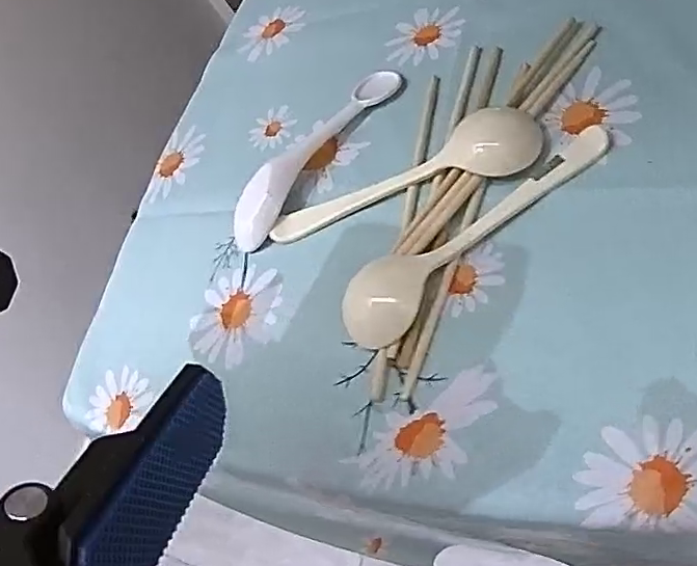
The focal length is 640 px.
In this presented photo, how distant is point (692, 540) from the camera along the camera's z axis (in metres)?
0.199

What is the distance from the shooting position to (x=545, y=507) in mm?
225

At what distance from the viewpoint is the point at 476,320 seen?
10.87 inches

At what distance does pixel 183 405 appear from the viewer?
0.106m

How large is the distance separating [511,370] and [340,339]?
0.087m

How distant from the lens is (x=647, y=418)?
0.220 m

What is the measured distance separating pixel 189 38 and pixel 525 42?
1739mm

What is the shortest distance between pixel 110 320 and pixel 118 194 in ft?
4.610

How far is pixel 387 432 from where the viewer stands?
27.2 centimetres

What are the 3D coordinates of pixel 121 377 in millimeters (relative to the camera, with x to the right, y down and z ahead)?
(-140, 60, 371)

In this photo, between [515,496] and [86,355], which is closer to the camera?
[515,496]

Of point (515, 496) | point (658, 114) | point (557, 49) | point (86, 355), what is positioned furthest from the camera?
point (86, 355)

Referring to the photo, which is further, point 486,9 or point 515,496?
point 486,9

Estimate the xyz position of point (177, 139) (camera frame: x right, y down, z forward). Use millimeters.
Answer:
(-131, -103, 461)

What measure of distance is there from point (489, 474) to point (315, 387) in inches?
3.77

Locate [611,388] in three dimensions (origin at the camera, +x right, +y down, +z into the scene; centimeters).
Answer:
(10.1, 4.4, 23.3)

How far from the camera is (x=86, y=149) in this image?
158.1 centimetres

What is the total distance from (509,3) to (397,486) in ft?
0.950

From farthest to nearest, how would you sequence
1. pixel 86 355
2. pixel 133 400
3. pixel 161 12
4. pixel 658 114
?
pixel 161 12
pixel 86 355
pixel 133 400
pixel 658 114

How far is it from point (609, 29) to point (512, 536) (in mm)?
269

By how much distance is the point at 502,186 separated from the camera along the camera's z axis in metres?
0.301

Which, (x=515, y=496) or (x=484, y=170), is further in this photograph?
(x=484, y=170)

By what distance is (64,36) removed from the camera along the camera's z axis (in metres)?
1.468
